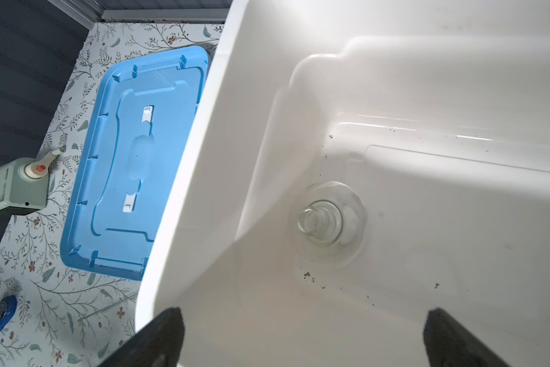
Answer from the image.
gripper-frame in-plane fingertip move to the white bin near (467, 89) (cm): right by 13.8, up by 5.7
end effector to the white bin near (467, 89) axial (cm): 15.3
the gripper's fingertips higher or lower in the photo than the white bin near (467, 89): lower
